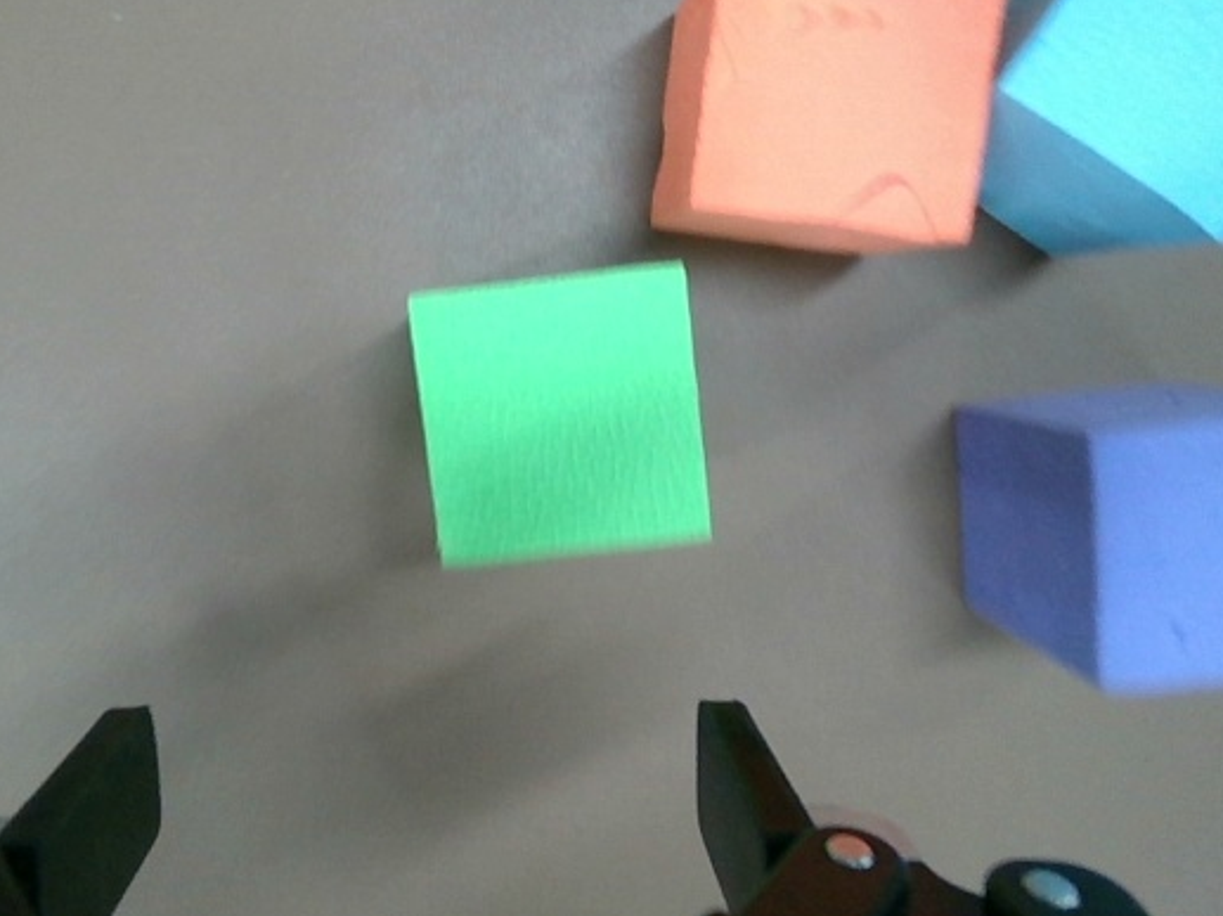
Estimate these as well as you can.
* **direct distance the blue block near (x=1115, y=100)–the orange block near (x=831, y=57):** 6.2 cm
* **the green block near (x=559, y=382) width estimate:** 5.9 cm
* **lens-to-blue block near (x=1115, y=100) distance:** 19.5 cm
* **the green block near (x=559, y=382) depth (from camera):** 19.8 cm
